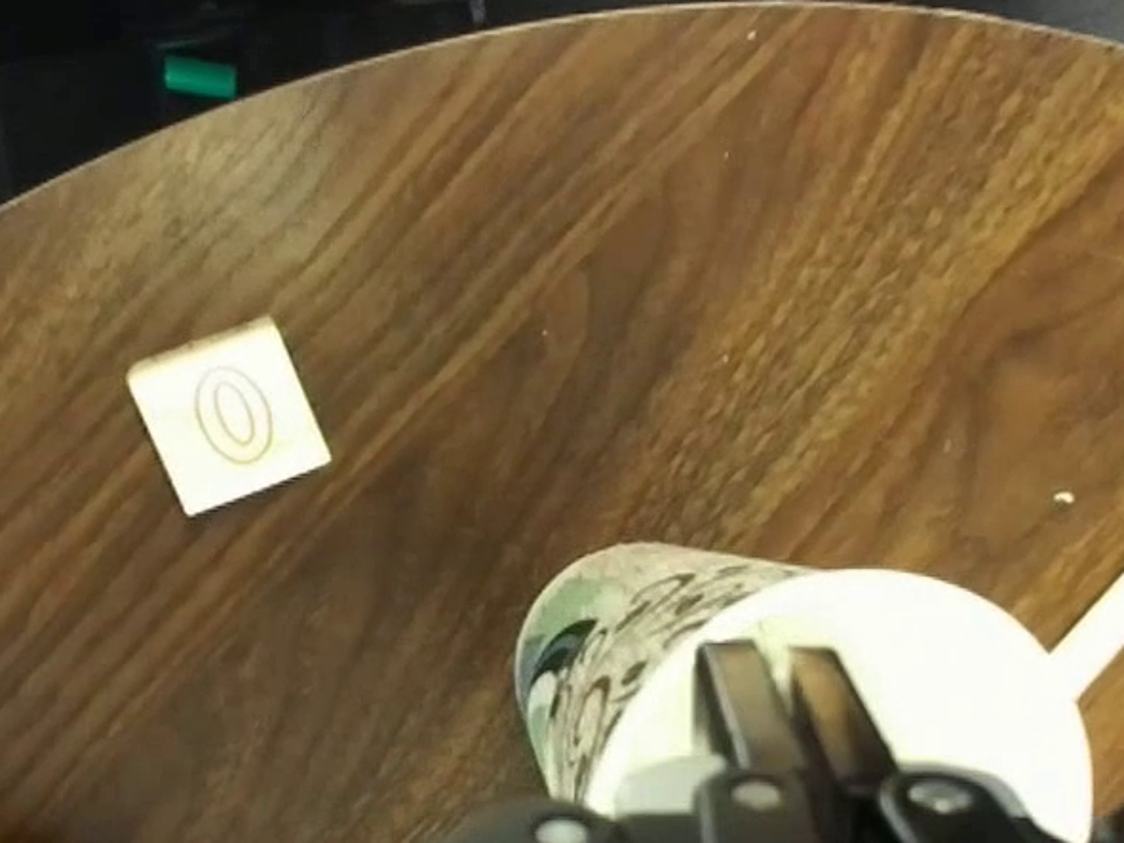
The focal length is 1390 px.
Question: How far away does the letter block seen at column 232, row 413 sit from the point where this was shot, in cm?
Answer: 27.5 centimeters

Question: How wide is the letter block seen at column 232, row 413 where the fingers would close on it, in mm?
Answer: 31 millimeters

